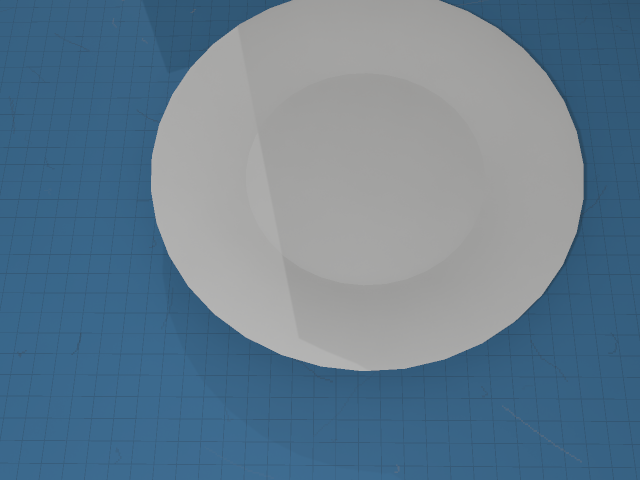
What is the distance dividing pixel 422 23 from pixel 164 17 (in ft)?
0.46

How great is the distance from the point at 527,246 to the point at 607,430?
3.44 inches

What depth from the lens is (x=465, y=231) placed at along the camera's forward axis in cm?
40.4

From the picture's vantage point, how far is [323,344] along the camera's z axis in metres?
0.37

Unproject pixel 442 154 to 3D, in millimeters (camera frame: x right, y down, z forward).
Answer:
(61, -42, 421)

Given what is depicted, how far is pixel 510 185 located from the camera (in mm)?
408

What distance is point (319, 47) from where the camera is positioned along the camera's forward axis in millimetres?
441

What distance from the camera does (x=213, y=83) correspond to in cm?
42.9

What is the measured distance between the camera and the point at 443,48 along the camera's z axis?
43.7cm

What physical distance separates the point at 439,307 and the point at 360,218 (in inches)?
2.33

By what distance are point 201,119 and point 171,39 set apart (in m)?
0.06

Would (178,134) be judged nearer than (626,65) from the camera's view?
Yes

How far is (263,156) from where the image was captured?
423 mm

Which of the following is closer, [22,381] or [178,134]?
[22,381]

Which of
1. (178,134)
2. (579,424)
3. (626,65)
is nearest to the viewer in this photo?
(579,424)

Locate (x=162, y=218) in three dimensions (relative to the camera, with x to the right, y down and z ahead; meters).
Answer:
(-0.073, -0.010, 0.396)

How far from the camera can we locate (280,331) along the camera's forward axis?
1.229 feet

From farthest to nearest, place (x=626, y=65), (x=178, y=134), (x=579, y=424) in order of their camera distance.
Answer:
1. (x=626, y=65)
2. (x=178, y=134)
3. (x=579, y=424)

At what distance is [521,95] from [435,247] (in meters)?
0.09

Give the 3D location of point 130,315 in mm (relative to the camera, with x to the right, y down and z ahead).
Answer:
(-88, 35, 395)

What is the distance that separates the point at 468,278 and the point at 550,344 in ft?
0.15

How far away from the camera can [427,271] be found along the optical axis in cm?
39.6
